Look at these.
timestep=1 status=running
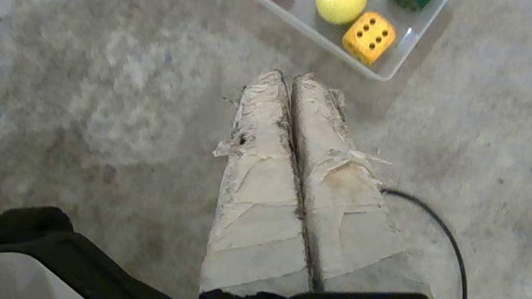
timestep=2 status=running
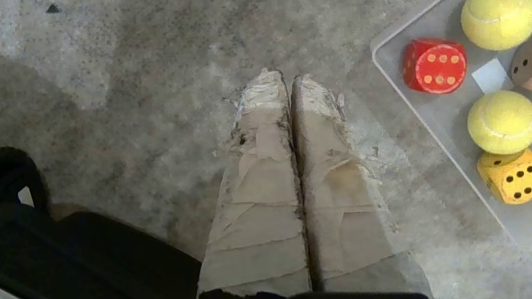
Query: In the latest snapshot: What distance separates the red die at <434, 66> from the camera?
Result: 401 mm from the camera.
